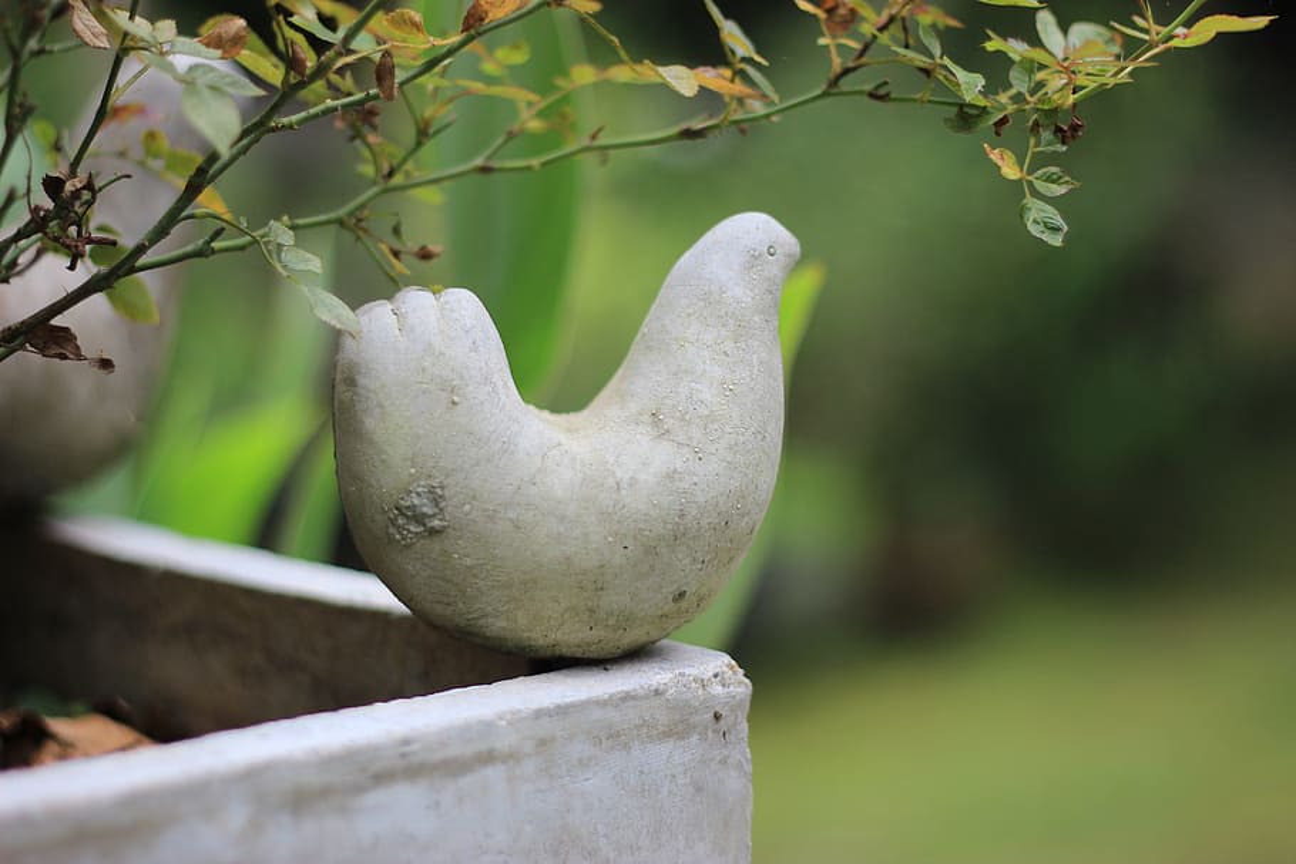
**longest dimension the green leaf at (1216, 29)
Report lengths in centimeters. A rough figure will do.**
3 centimeters

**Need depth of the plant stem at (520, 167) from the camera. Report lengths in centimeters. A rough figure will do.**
68 centimeters

